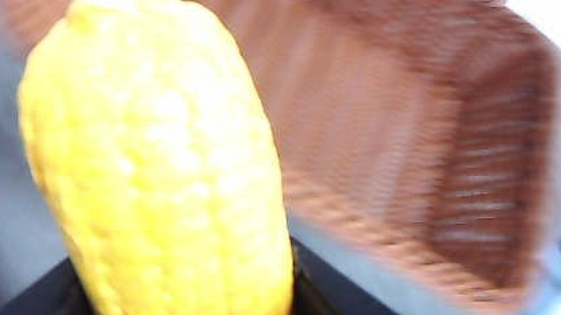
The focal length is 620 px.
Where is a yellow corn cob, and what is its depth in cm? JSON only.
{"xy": [163, 214], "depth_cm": 8.7}
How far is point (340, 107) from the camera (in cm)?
39.9
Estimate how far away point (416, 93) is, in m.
0.42
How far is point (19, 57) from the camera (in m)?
0.57
